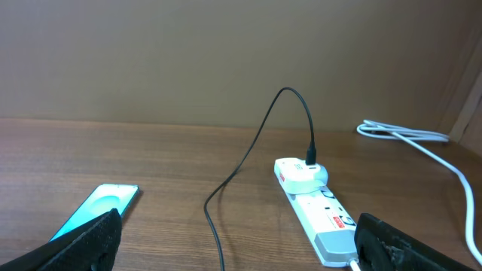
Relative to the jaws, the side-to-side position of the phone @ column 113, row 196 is 19.2 cm left.
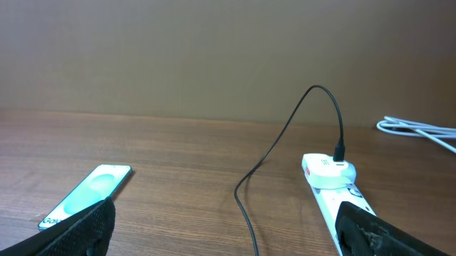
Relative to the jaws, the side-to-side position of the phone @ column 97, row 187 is 21.4 cm left.
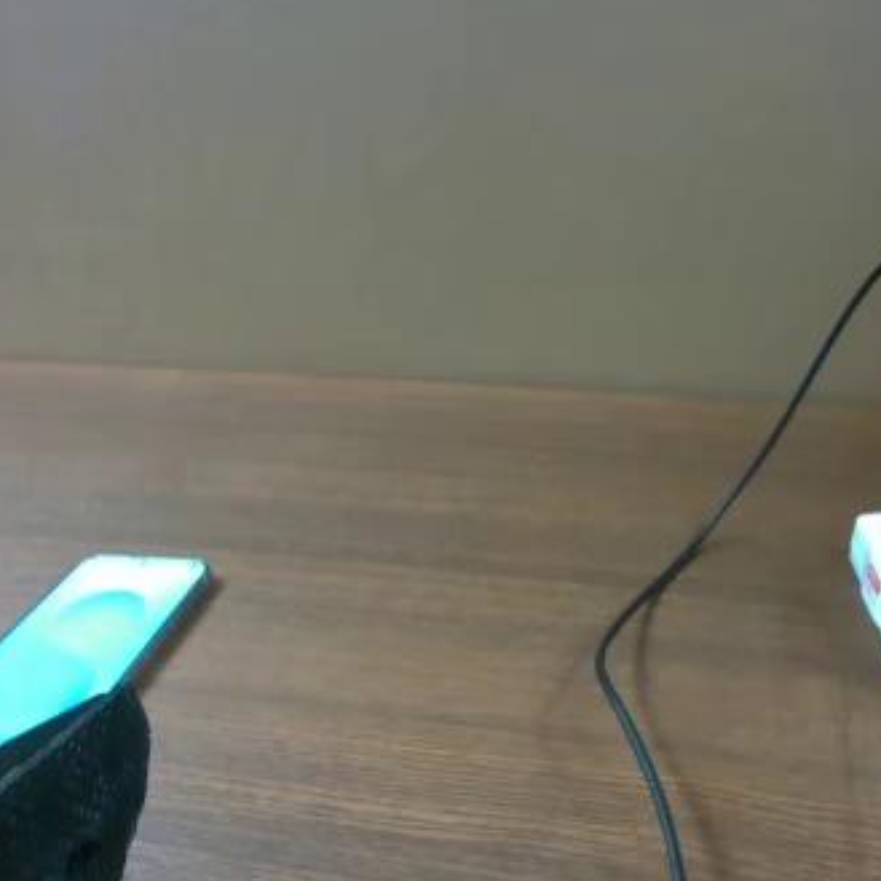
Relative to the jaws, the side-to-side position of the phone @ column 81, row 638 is 21.5 cm left.
